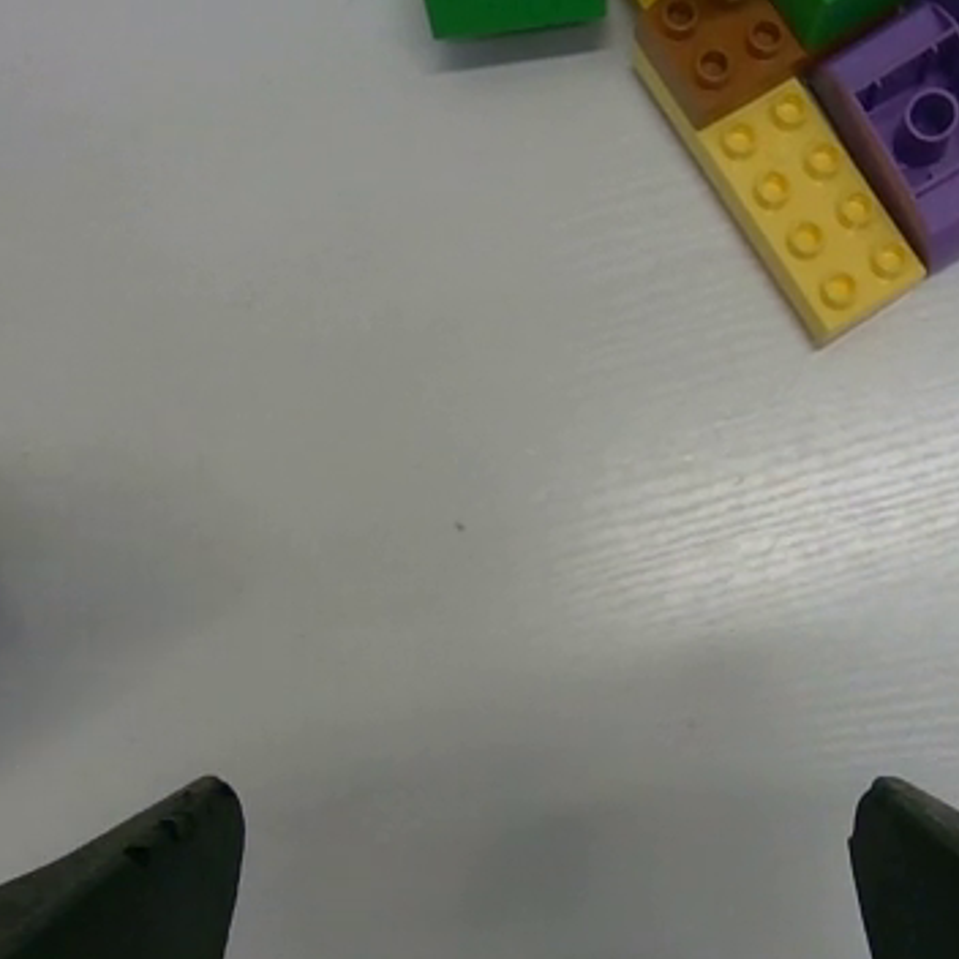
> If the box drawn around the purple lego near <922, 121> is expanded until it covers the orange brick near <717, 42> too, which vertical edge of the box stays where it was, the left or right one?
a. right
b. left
a.
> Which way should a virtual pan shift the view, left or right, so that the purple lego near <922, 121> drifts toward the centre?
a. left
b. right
b.
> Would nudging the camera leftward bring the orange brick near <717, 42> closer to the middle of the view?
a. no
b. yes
a.
